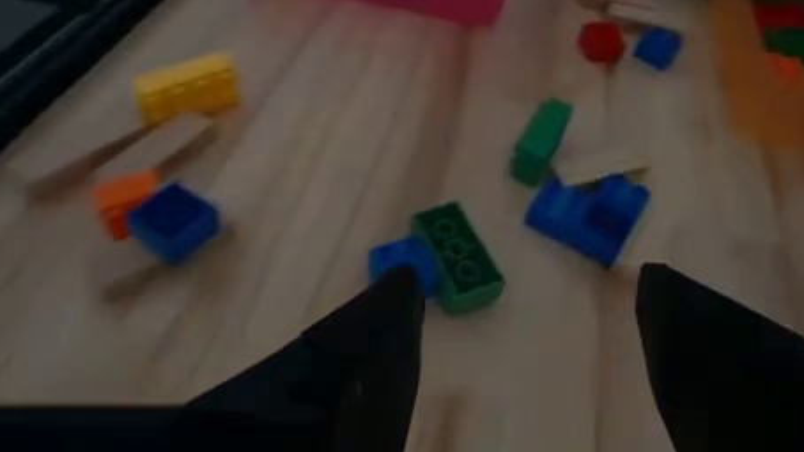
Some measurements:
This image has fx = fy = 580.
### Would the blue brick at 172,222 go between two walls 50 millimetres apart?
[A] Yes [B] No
[A] Yes

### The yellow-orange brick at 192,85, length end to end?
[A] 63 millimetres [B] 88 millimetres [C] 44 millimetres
[A] 63 millimetres

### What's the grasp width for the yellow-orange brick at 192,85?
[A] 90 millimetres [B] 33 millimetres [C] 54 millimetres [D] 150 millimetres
[B] 33 millimetres

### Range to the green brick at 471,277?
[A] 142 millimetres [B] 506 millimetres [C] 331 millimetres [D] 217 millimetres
[C] 331 millimetres

